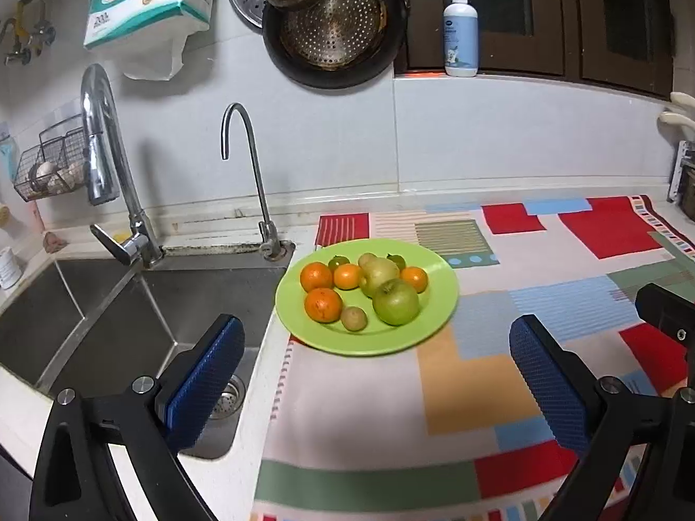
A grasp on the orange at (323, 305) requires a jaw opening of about 4.1 centimetres.
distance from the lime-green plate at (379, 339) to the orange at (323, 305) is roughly 6.9 centimetres
